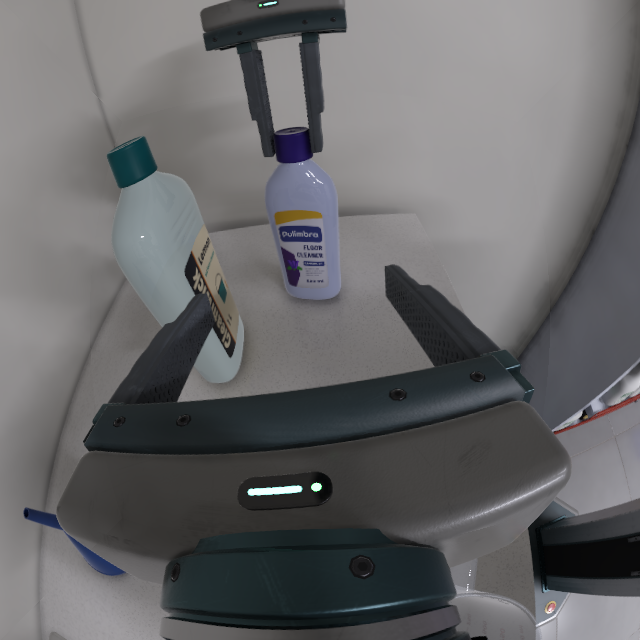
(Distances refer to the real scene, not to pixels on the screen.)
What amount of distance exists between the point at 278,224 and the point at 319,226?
0.050 m

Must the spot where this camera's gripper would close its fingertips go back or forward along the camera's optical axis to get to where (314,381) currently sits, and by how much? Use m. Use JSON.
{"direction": "forward", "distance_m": 0.138}

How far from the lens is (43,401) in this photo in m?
0.283

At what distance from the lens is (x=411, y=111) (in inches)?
17.38

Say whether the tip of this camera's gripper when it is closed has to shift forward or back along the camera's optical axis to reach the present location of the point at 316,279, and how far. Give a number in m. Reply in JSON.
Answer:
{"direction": "forward", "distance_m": 0.187}

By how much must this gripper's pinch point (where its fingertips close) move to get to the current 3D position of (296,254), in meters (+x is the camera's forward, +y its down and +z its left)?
(0.158, -0.064, 0.013)

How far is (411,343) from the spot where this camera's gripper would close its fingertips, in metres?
0.215

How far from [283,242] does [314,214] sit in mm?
60

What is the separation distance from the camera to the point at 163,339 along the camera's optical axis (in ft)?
0.460

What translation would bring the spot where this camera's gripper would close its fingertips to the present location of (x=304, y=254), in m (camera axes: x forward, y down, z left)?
(0.155, -0.064, 0.003)

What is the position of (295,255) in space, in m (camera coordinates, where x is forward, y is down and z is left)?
(0.366, -0.082, 0.031)

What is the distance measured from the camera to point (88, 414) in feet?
1.073

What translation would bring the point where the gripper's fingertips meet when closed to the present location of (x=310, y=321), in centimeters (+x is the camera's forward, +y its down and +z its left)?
(19.8, 2.1, -0.3)

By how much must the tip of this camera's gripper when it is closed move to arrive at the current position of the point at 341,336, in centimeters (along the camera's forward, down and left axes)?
(17.7, 4.0, -4.5)

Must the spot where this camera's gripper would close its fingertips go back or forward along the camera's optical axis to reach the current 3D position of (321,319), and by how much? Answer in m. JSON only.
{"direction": "forward", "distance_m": 0.199}

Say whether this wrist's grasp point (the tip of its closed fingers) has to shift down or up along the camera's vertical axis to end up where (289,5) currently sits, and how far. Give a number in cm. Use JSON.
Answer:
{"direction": "up", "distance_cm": 24.6}

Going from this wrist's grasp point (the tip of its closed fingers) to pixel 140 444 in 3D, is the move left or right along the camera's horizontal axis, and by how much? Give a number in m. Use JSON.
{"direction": "left", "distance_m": 0.032}

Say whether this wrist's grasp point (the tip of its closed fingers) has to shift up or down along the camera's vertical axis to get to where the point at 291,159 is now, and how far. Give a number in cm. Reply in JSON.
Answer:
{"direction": "up", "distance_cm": 14.7}

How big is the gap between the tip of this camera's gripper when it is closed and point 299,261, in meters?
0.176

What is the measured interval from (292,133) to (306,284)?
0.670 ft
